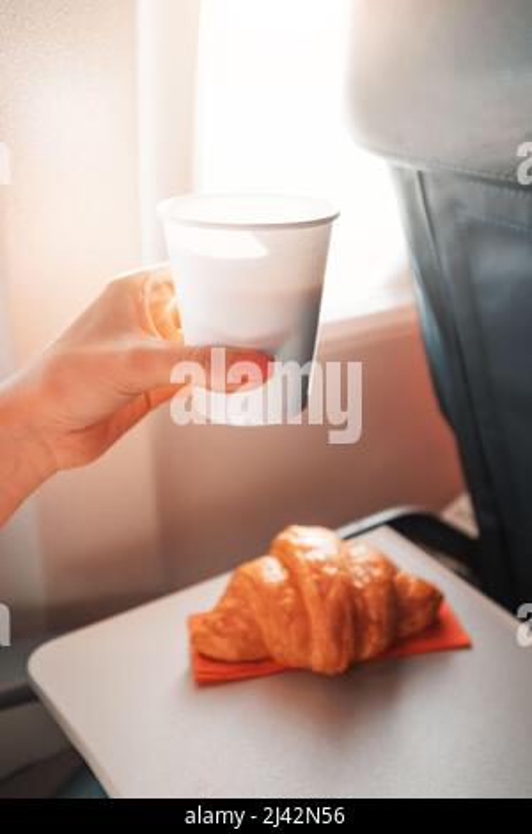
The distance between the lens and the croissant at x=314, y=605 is 27.8 inches.
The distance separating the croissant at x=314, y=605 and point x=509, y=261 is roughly 8.0 inches.
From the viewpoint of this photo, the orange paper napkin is 29.3 inches away.
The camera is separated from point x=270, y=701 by 28.0 inches.
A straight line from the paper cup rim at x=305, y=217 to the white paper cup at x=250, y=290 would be 2.2 inches long.
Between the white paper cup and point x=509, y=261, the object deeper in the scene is point x=509, y=261.
